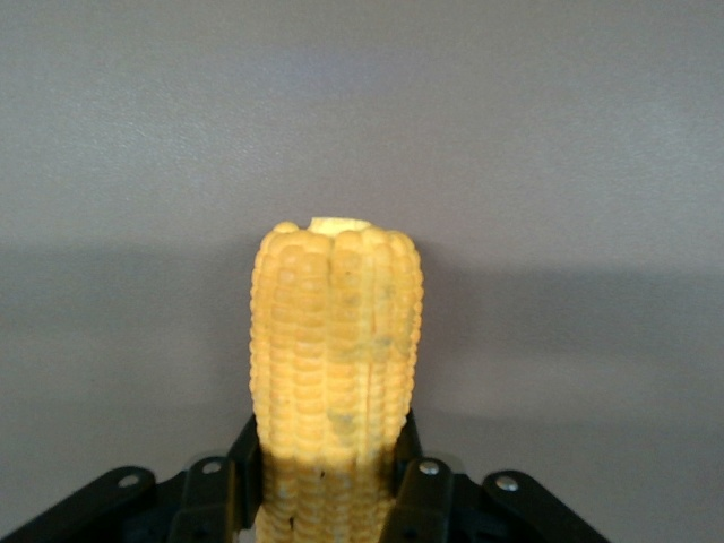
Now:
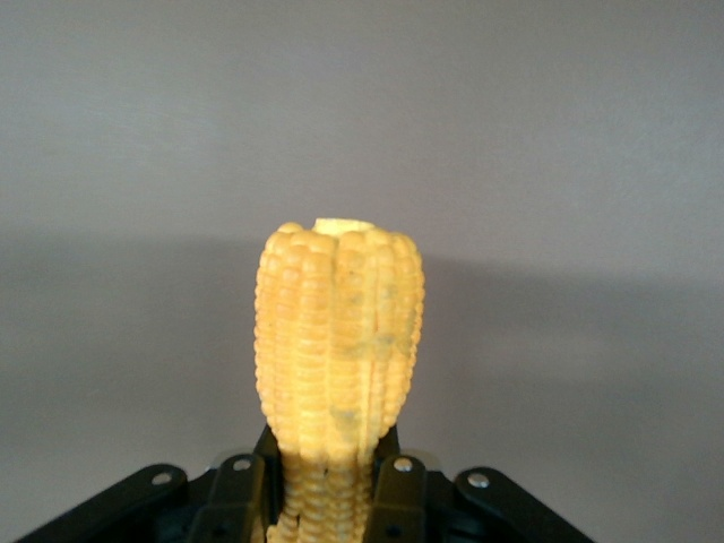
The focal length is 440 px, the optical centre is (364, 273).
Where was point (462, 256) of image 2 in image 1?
[487, 229]
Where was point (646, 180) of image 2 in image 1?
out of view
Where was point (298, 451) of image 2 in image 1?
moved
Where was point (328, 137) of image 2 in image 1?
[261, 42]
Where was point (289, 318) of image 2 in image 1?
moved
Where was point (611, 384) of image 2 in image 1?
out of view
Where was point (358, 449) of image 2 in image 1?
moved
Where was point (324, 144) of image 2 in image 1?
[254, 54]
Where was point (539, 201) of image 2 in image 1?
[610, 134]
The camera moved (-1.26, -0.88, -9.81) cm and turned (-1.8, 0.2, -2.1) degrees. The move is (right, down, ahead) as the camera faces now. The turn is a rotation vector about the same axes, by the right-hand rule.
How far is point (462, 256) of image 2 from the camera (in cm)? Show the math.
Match in image 1: (487, 229)
Lens distortion: small
Corrected for the turn = (487, 229) rotated by (1.8, -0.2, 2.1) degrees = (488, 220)
Disparity in y = 220 − 256 = -36 px
Pixels from centre = 220 − 273 = -53 px
Depth = (focal length × move down − pixels from centre × move ahead) ÷ disparity = (440 × (-0.88) − (-53) × (-9.81)) ÷ (-36) = (-387.2 − 519.93) ÷ (-36) = -907.13 ÷ (-36) = 25.2 cm
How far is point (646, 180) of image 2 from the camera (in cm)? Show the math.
Match in image 1: out of view, so can't triangulate
Depth by eye ≈ 24.0 cm
